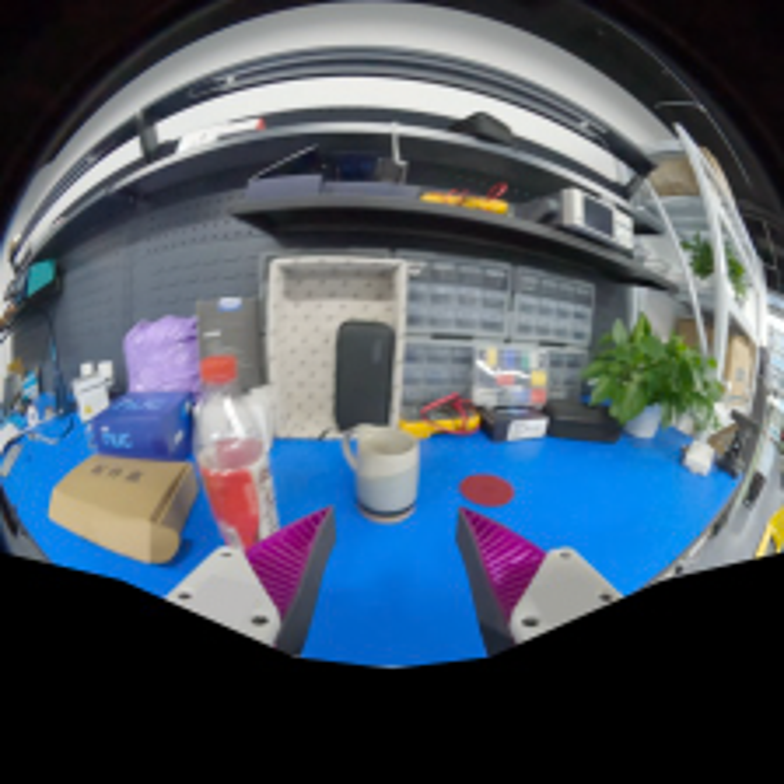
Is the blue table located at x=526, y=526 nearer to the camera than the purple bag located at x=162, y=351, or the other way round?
blue table
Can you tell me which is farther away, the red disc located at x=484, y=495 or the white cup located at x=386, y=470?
red disc
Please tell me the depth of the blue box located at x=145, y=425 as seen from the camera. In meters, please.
0.377
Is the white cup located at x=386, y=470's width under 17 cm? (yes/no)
yes
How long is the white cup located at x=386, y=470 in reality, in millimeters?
118
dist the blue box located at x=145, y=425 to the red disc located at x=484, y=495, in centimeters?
56.7
